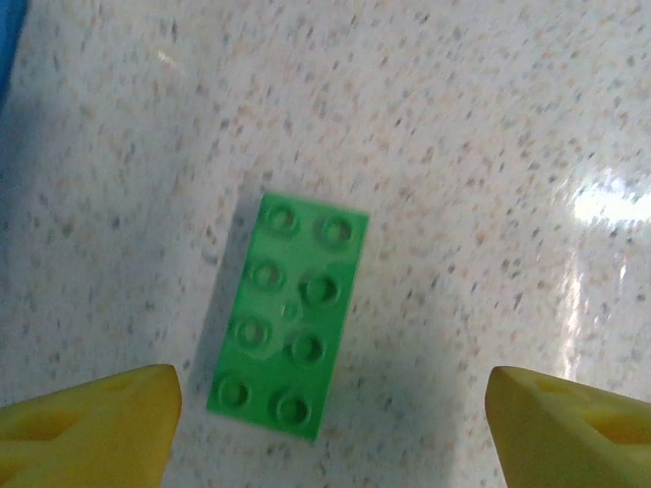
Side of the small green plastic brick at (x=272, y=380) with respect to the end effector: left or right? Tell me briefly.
Looks like left.

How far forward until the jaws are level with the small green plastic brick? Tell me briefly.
About 1.0 centimeters along the axis.

